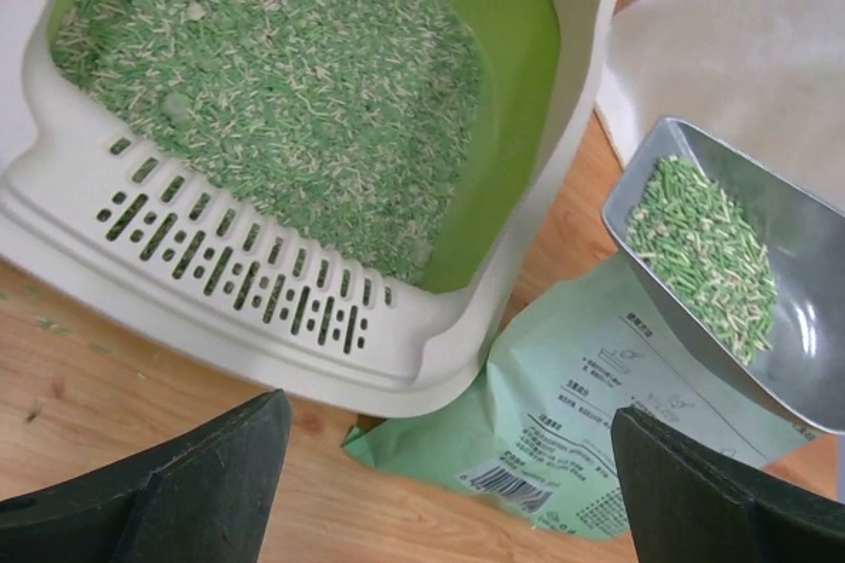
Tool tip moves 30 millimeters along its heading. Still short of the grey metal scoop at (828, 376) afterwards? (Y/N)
Y.

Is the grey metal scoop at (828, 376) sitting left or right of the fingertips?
Right.

